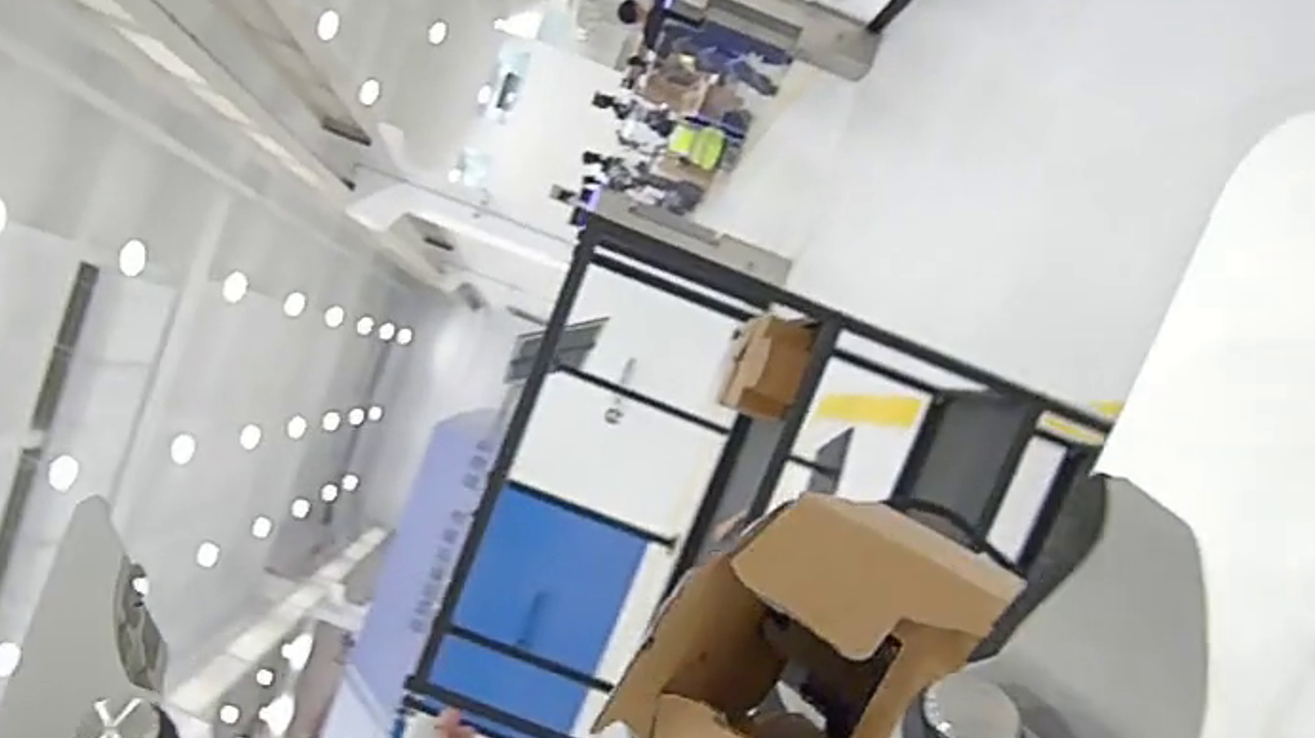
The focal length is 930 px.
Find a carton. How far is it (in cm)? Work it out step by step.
Position in the image: (773, 347)
Edges: (749, 416), (781, 318)
Apparent size = √((781 - 749)² + (416 - 318)²) = 103 px
Actual size ≈ 16.7 cm
Depth = focal length × actual size / apparent size = 930 × 16.7 / 103 = 150.8 cm
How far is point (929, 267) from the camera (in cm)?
294.3
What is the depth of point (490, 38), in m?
5.74
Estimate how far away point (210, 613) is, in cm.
623.8
